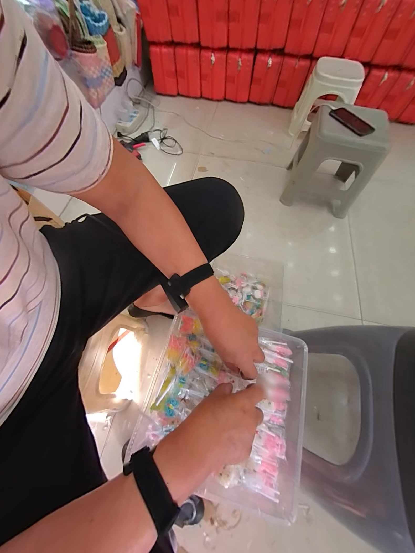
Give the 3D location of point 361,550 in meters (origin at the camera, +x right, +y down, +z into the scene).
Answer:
(0.365, 0.649, 0.474)

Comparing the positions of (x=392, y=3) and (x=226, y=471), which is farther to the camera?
(x=392, y=3)

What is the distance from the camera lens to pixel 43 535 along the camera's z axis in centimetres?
17.0

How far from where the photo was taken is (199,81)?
1241 millimetres

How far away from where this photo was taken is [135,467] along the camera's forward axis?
0.210 metres

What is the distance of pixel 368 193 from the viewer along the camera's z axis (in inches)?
34.72

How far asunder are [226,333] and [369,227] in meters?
0.937

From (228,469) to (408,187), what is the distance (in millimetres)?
1302

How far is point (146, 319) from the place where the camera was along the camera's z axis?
734 mm

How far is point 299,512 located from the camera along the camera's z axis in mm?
533

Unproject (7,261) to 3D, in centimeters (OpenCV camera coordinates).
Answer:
(-17.0, -1.3, 17.0)

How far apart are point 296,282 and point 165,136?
1.100 meters

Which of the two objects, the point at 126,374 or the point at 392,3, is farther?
the point at 392,3

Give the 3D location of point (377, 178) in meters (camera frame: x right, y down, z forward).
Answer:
(0.866, -0.497, 1.017)

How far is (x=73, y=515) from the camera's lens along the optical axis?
0.591 ft

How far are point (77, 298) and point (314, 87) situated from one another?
1443 millimetres

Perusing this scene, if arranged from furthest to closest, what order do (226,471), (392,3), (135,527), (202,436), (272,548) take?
(392,3), (272,548), (226,471), (202,436), (135,527)

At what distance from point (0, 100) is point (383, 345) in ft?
1.717

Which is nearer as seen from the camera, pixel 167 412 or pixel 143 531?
pixel 143 531

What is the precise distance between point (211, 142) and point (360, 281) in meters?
1.091

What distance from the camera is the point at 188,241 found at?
1.012 ft

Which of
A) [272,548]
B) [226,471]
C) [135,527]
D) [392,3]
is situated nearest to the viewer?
[135,527]

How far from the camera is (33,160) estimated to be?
0.558 ft
